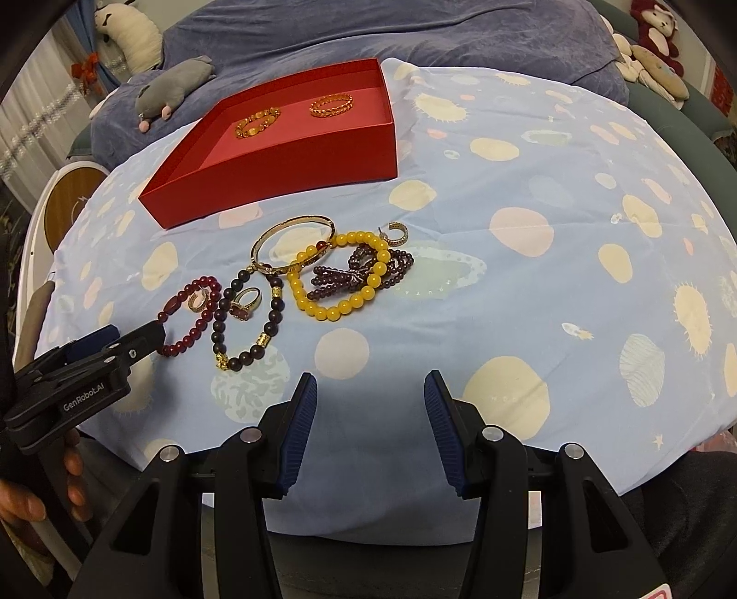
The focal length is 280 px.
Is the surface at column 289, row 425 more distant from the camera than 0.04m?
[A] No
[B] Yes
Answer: B
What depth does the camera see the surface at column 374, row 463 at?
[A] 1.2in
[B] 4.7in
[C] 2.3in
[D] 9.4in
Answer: B
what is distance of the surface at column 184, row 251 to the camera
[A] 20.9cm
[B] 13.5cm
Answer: A
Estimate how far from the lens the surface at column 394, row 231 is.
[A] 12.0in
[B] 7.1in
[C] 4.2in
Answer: B
